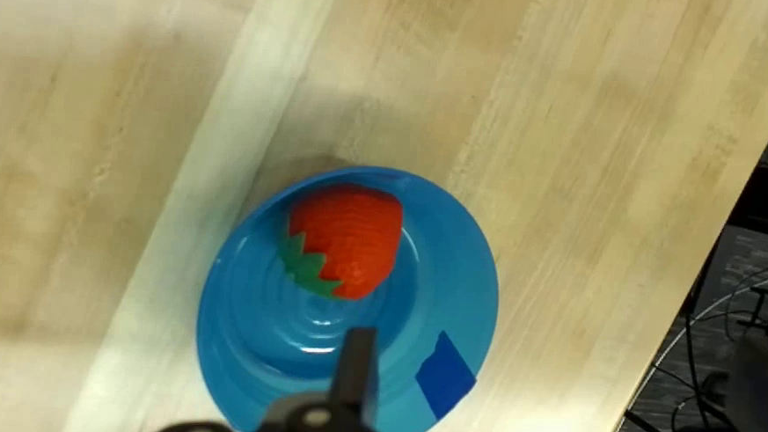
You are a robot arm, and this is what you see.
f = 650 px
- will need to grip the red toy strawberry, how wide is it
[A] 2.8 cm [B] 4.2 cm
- B
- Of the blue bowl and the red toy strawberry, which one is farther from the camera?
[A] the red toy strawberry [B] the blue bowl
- B
